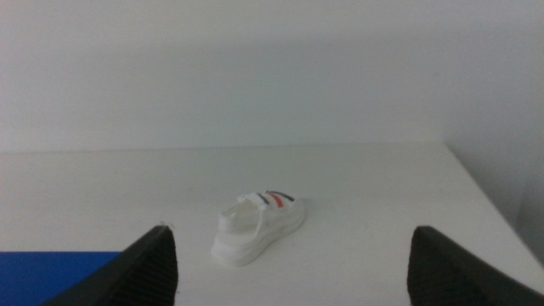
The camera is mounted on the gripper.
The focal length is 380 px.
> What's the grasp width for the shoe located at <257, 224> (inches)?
2.4 inches.
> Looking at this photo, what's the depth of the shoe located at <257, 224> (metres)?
0.424 metres.
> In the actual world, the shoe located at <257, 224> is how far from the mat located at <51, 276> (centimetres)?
21.1 centimetres.
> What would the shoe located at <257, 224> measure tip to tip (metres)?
0.113 metres.
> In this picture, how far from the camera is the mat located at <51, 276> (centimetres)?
38.4 centimetres.
